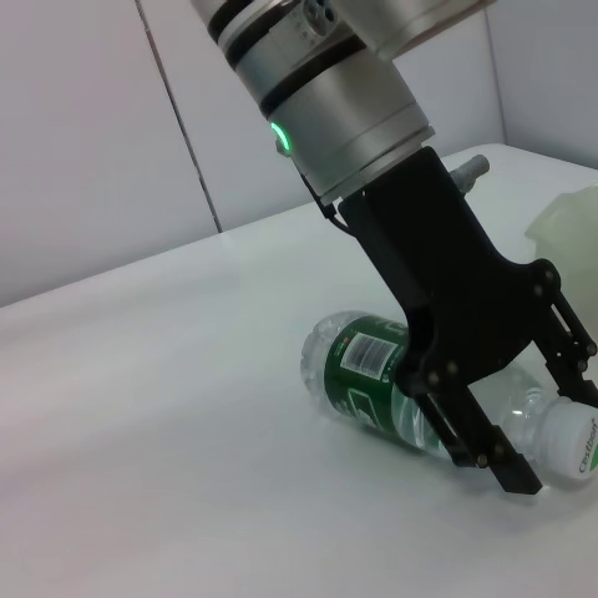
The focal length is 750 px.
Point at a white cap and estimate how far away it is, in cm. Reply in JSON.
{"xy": [571, 445], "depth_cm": 32.3}
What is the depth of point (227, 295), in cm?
66.1
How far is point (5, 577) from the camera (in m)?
0.38
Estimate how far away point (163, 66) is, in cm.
76.1
